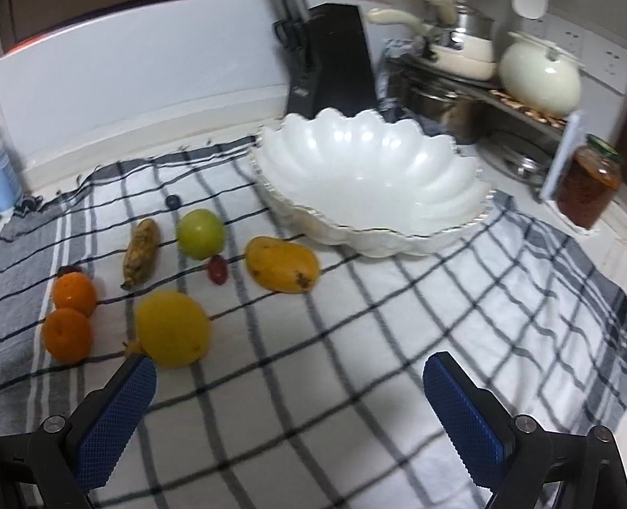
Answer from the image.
Question: Compute the norm of the vector from the surface at (107, 63) to the surface at (507, 107).
Answer: The distance is about 64.0 centimeters.

Question: distance camera the surface at (107, 63)
Answer: It's 36.8 centimeters away.

Question: Quick check: how far is the surface at (300, 319) from the surface at (109, 107)?
Answer: 46.4 centimeters

Question: Along the viewing direction, how far away is the surface at (109, 107)?
Answer: I'd estimate 41.9 centimeters.

Question: When you look at this photo, can you tell me which of the two, the surface at (300, 319) or the surface at (254, 116), is positioned farther away from the camera that took it?
Answer: The surface at (254, 116) is further.

Question: What's the camera's distance to the surface at (132, 222)?
Answer: About 34.9 centimeters from the camera.

Question: How far back from the lens is the surface at (507, 107)?
Answer: About 41.7 centimeters from the camera.

